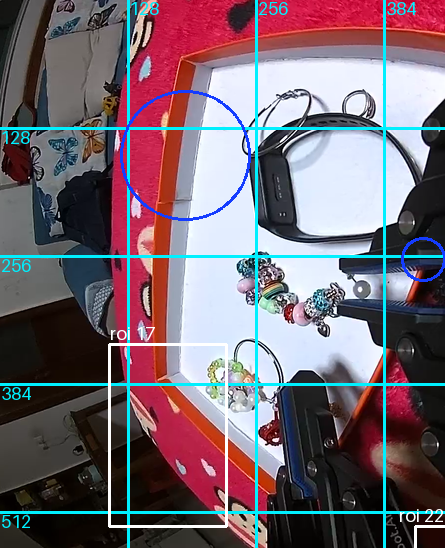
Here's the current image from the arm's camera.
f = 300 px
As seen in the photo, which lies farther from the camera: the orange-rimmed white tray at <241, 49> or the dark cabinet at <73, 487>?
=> the dark cabinet
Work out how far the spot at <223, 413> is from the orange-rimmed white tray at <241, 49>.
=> about 0.30 meters
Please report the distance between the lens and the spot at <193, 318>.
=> about 0.27 meters
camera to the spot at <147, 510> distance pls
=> about 1.94 meters
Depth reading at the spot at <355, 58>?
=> about 0.12 meters
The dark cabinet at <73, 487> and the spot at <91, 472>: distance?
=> about 0.69 meters
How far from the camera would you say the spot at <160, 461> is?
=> about 1.95 meters
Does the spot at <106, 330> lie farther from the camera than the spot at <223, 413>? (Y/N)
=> Y
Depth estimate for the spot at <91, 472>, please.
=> about 2.15 meters
